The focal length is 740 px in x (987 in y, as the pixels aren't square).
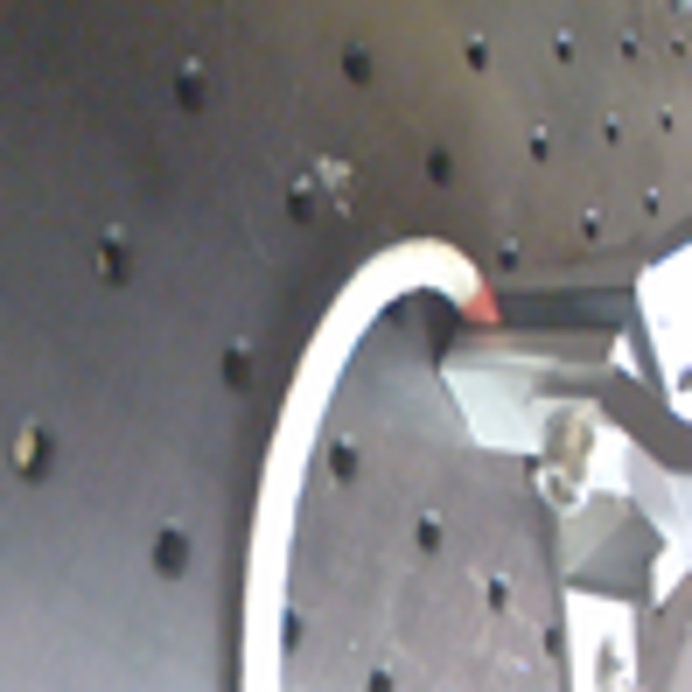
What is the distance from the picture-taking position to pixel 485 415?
0.474 feet

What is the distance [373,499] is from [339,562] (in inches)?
0.45

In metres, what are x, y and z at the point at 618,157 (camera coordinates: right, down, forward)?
(0.074, -0.039, 0.192)

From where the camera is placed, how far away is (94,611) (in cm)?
10.3

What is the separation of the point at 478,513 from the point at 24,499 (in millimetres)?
93

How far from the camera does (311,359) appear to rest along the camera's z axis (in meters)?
0.121

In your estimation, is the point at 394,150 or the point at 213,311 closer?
the point at 213,311

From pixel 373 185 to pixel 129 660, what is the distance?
0.077 m

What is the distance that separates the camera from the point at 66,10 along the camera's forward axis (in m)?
0.103

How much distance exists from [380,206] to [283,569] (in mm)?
54

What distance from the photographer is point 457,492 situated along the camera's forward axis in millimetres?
150

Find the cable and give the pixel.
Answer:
[297,436]

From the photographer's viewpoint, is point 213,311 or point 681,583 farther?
point 681,583

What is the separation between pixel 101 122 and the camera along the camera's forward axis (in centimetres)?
10.6

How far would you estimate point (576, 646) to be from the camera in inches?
6.76

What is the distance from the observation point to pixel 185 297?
114 mm

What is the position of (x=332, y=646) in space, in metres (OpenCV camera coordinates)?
(-0.002, 0.041, 0.130)

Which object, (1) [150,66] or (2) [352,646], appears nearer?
(1) [150,66]
